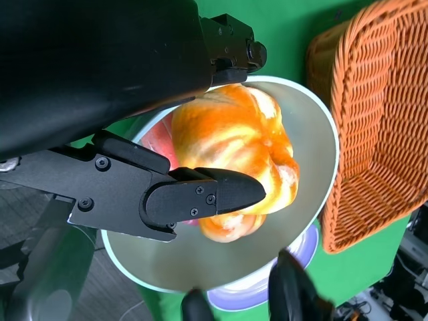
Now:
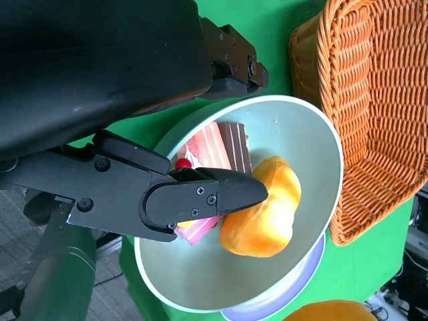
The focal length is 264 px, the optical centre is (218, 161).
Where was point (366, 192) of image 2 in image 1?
[364, 204]
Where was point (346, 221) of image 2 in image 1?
[340, 231]
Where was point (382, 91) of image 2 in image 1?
[397, 107]
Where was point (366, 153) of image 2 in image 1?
[370, 164]
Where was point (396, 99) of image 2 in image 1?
[409, 116]
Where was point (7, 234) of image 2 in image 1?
[15, 194]
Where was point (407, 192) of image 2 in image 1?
[405, 209]
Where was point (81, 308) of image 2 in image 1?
[80, 278]
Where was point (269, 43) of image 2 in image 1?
[287, 49]
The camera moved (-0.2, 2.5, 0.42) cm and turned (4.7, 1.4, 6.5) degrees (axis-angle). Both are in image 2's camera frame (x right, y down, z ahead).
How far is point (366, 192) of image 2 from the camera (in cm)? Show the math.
Match in image 1: (364, 204)
Lens distortion: small
With the camera's turn undone = (364, 204) rotated by (-4.7, -1.4, -6.5) degrees = (363, 209)
Disparity in y = 209 - 192 = 17 px
Pixels from centre = 209 - 161 = 48 px
Depth = (focal length × move down - pixels from centre × move ahead) / disparity = (264 × 2.5 - 48 × 0.42) / 17 = (660 - 20.16) / 17 = 639.84 / 17 = 37.6 cm
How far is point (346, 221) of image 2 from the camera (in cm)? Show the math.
Match in image 1: (340, 231)
Lens distortion: small
With the camera's turn undone = (340, 231) rotated by (-4.7, -1.4, -6.5) degrees = (343, 239)
Disparity in y = 239 - 221 = 18 px
Pixels from centre = 239 - 161 = 78 px
Depth = (focal length × move down - pixels from centre × move ahead) / disparity = (264 × 2.5 - 78 × 0.42) / 18 = (660 - 32.76) / 18 = 627.24 / 18 = 34.8 cm
